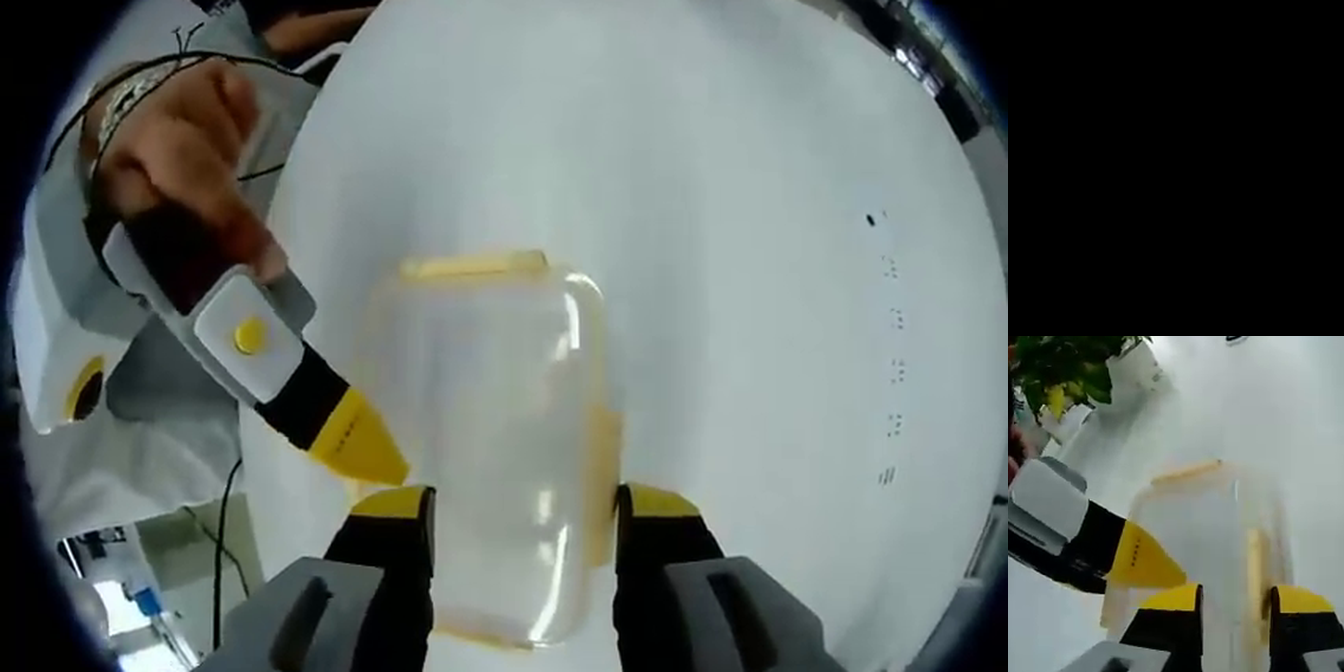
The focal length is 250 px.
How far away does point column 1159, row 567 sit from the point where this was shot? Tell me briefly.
About 11.0 centimetres.
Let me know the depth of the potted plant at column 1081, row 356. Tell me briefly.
Somewhere near 38.1 centimetres.
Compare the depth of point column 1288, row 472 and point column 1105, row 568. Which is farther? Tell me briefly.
Point column 1288, row 472 is more distant.
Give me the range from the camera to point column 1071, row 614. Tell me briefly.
Around 31.9 centimetres.
